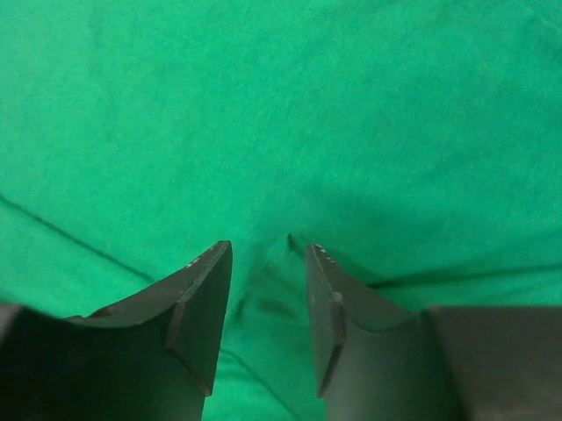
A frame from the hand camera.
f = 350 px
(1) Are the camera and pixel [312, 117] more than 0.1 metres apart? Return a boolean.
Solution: True
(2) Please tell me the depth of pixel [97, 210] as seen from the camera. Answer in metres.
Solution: 0.221 metres.
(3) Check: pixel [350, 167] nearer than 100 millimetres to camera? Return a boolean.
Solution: False
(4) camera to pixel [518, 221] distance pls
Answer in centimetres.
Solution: 14.1 centimetres.
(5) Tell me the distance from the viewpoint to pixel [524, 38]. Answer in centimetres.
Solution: 13.2 centimetres.
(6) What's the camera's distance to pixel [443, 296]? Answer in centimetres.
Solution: 15.5 centimetres.
